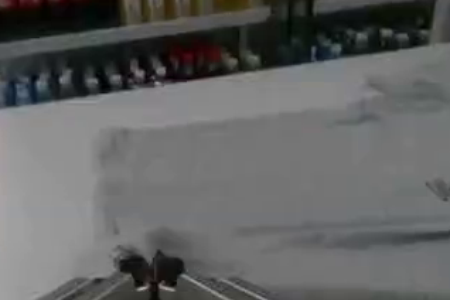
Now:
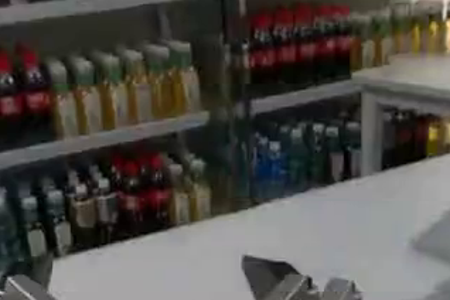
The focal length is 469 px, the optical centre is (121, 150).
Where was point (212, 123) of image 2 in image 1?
[273, 20]
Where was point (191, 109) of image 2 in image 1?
[252, 5]
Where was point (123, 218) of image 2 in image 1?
hidden
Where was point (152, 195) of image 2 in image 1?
hidden
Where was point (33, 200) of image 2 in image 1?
[96, 80]
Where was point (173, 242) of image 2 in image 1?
[188, 92]
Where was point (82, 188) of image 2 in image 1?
[141, 74]
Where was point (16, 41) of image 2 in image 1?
out of view
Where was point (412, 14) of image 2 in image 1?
out of view
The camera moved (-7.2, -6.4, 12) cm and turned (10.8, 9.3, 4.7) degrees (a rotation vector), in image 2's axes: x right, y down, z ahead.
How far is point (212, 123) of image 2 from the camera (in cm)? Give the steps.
Match in image 1: (273, 20)
Lens distortion: small
Without the rotation = (273, 20) rotated by (-10.8, -9.3, -4.7) degrees = (182, 106)
Parallax in x = 182 - 212 = -30 px
Pixels from centre = 182 - 121 = 61 px
Depth = (focal length * move right - pixels from centre * move ahead) / parallax = (469 * (-7.2) - 61 * 12) / (-30) = (-3376.8 - 732) / (-30) = -4108.8 / (-30) = 137.0 cm
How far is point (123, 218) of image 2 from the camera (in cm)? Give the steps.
Match in image 1: hidden, so can't triangulate
Depth ~ 138.0 cm
